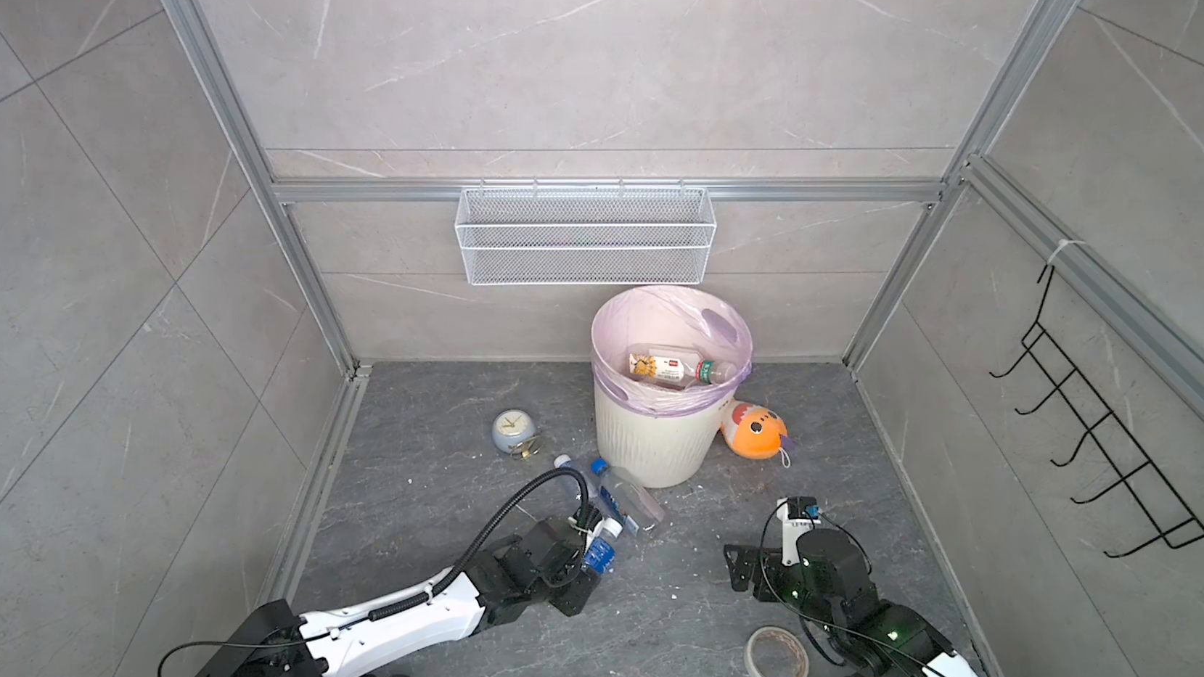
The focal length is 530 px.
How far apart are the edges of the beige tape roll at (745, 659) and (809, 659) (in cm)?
10.0
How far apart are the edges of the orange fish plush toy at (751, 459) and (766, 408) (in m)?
0.100
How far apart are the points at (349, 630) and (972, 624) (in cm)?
100.2
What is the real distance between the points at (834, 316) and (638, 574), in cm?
72.5
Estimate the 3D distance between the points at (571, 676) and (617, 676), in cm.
7.0
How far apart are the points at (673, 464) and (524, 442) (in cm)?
29.6
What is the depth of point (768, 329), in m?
1.196
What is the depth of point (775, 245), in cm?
103.4
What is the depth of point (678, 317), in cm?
97.5
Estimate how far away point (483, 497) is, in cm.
100.8
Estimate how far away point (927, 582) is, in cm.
90.5
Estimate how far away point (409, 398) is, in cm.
116.3
